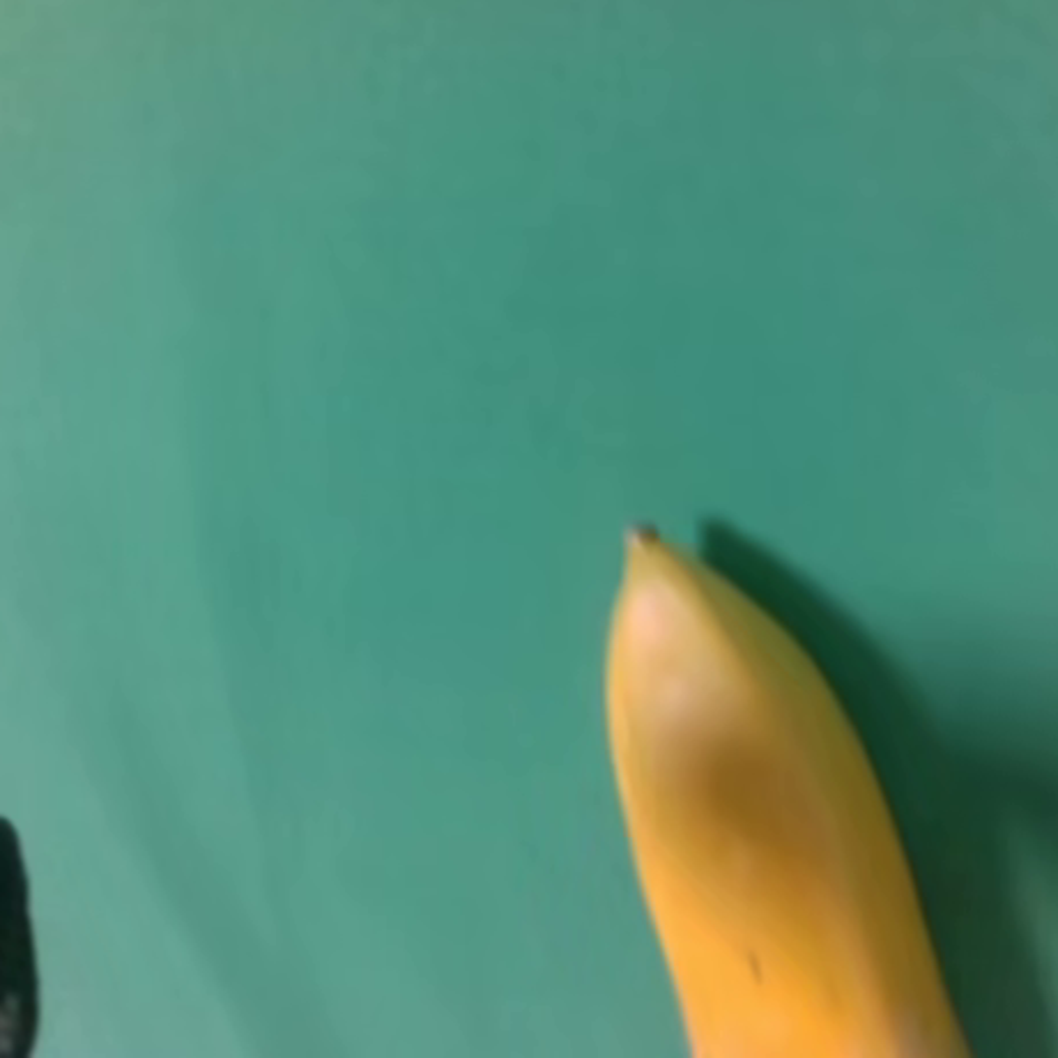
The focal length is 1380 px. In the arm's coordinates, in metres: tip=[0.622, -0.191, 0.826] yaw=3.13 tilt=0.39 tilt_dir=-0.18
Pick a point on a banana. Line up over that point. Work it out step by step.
Banana: pixel (771, 863)
Spot straight below the gripper: (707, 635)
Offset right in the image ~ 0.011 m
Offset up in the image ~ -0.024 m
Image right, in the arm's axes = (cos(yaw), sin(yaw)) = (cos(3.13), sin(3.13)) = (-1.000, 0.012)
Image up, in the arm's axes = (-sin(yaw), cos(yaw)) = (-0.012, -1.000)
Move = offset right * image right + offset up * image up = 0.011 * (-1.000, 0.012) + (-0.024) * (-0.012, -1.000) = (-0.011, 0.024) m
New position = tip + move = (0.622, -0.191) + (-0.011, 0.024) = (0.611, -0.167) m
Length of the move = sqrt((-0.011)**2 + 0.024**2) = 0.026 m
Lined up to begin with (within 0.02 m)? 0.026 >= 0.02, so no
